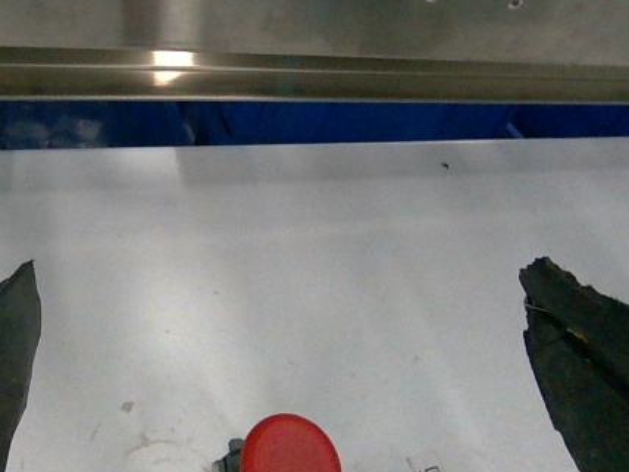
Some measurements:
Query: Sideways and up-down adjustment to point the claw at the red button @ (291, 468)?
Result: right: 1.3 centimetres, down: 12.7 centimetres
Query: Is the red button @ (291, 468) still farther away than 7.2 centimetres along the line the tool tip is pointing?
Result: nope
